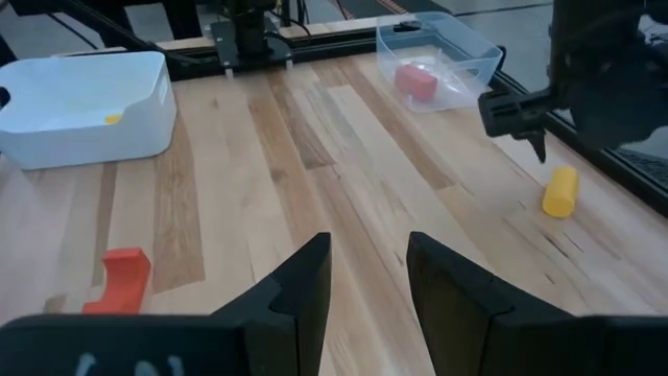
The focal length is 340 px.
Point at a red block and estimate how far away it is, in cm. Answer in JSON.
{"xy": [415, 83], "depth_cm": 49.3}
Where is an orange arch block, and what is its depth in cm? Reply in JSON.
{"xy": [126, 261], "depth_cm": 29.4}
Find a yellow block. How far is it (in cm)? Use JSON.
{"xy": [559, 197], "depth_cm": 36.3}
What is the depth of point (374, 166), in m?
0.429
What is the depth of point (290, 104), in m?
0.527
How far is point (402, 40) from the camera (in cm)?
64.1
